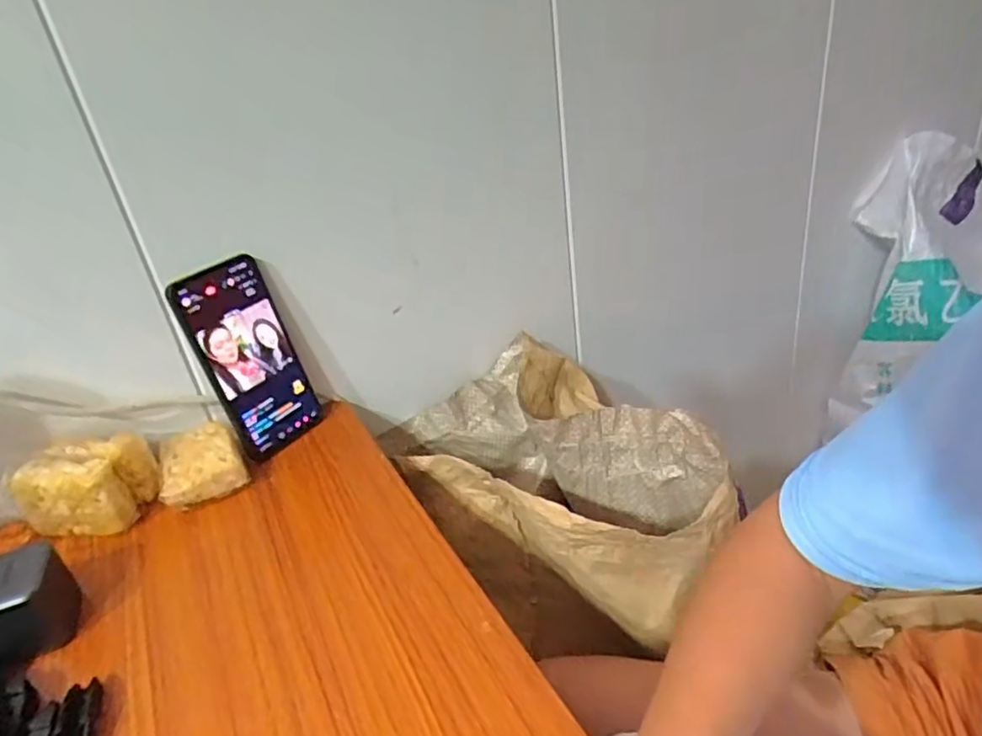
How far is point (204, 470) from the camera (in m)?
0.510
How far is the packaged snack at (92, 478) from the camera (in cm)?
49.8
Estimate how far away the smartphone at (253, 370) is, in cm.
54.1
